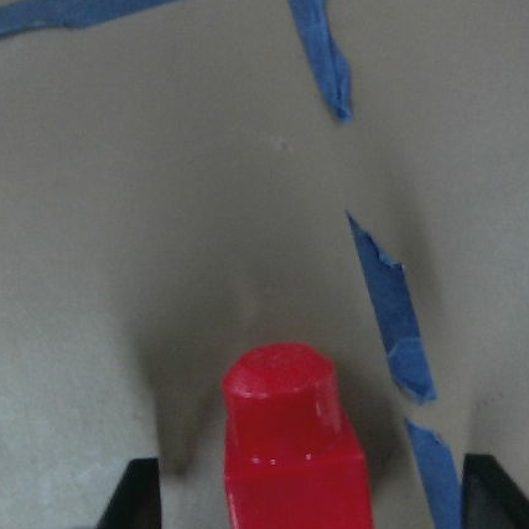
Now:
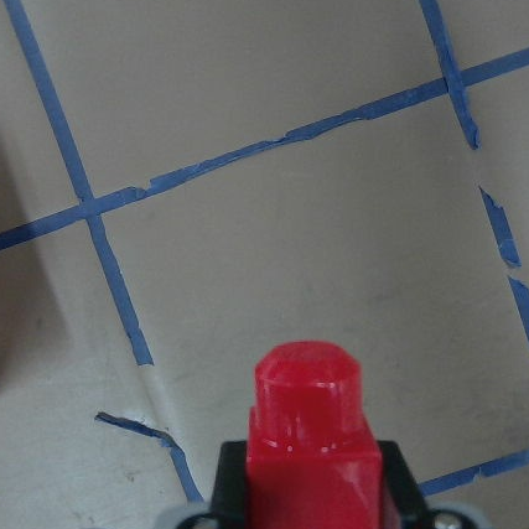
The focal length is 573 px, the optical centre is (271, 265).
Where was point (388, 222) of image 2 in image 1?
[126, 292]
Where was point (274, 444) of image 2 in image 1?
moved
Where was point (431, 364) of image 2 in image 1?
out of view
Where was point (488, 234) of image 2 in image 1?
[365, 327]
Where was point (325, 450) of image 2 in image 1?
moved
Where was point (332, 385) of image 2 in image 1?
moved
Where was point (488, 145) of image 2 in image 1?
[373, 113]
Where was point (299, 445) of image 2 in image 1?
moved
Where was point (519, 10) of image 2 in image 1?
out of view
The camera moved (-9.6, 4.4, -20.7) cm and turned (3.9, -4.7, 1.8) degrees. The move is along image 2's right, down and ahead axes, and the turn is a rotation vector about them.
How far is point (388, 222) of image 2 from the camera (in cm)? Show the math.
Same point in image 1: (126, 292)
Lens distortion: small
Without the rotation = (126, 292) rotated by (-3.9, 4.7, -1.8) degrees = (176, 334)
Parallax in x = 176 − 388 = -212 px
Pixels from centre = 176 − 271 = -95 px
Depth = (focal length × move right − pixels from centre × move ahead) / parallax = (573 × (-9.6) − (-95) × (-20.7)) / (-212) = (-5500.8 − 1966.5) / (-212) = -7467.3 / (-212) = 35.2 cm
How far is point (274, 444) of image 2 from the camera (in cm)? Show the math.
Same point in image 1: it moved, so can't triangulate
Estimated depth ≈ 13.3 cm
